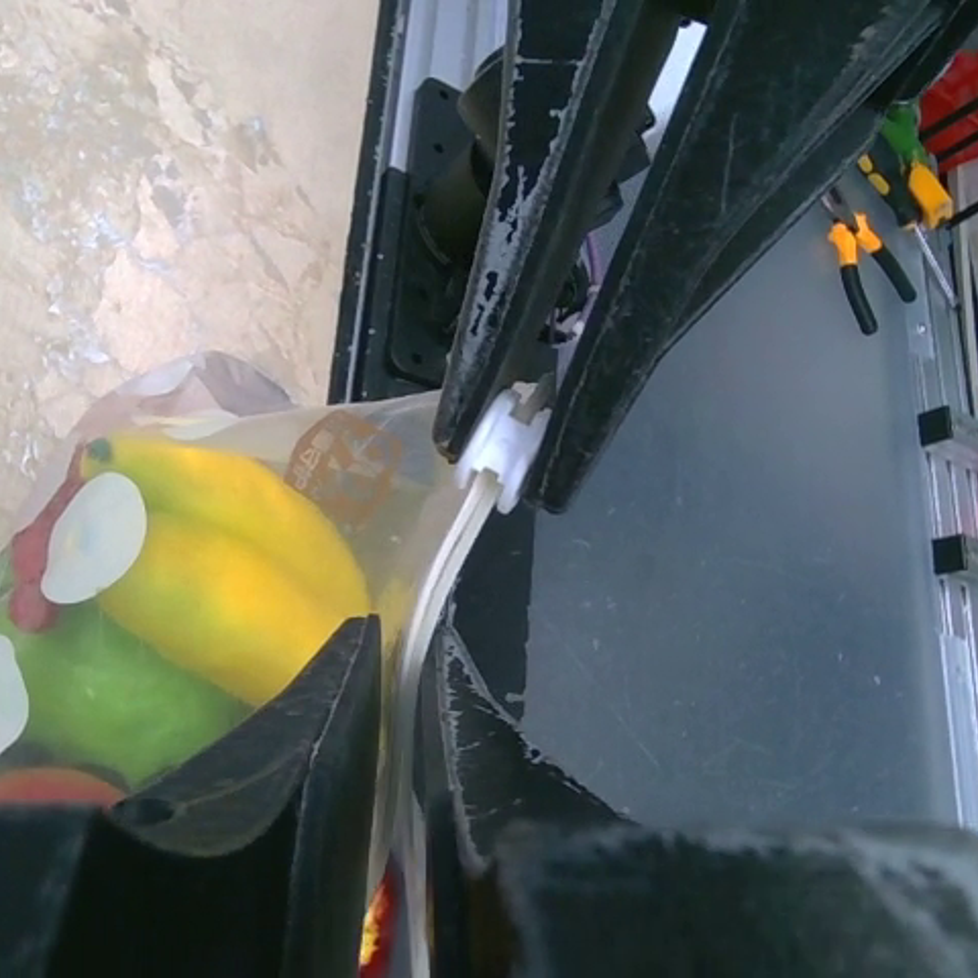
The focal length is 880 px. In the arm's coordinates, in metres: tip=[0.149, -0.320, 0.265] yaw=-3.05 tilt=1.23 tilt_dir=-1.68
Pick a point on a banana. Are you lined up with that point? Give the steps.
Banana: pixel (233, 620)
Going straight down, the gripper lands at: (118, 728)
Error right in the image ≈ -0.016 m (measured parallel to the ground, though from here the point appears right of the landing spot)
Error up in the image ≈ 0.009 m
Image right, in the arm's axes = (cos(yaw), sin(yaw)) = (cos(-3.05), sin(-3.05)) = (-0.996, -0.091)
Image up, in the arm's axes = (-sin(yaw), cos(yaw)) = (0.091, -0.996)
Move = error right × image right + error up × image up = -0.016 × (-0.996, -0.091) + 0.009 × (0.091, -0.996) = (0.017, -0.008) m
New position = tip + move = (0.149, -0.320) + (0.017, -0.008) = (0.166, -0.328) m
Distance to move = √(0.017² + (-0.008)²) = 0.019 m
Lined up (within 0.02 m)? 0.019 < 0.02, so yes
